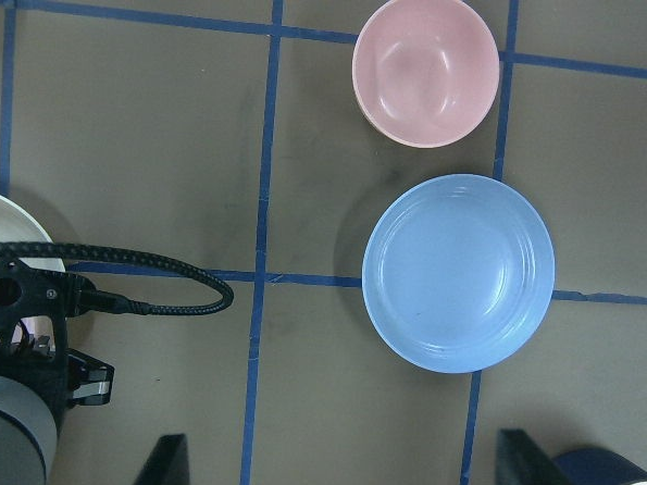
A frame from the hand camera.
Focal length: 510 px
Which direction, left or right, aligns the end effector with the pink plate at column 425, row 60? right
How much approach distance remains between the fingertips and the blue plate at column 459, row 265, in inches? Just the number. 14.5
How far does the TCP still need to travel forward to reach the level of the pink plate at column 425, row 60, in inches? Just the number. 14.3
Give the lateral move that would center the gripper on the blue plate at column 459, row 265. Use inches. right by 5.9
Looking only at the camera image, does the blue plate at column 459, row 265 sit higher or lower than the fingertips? higher
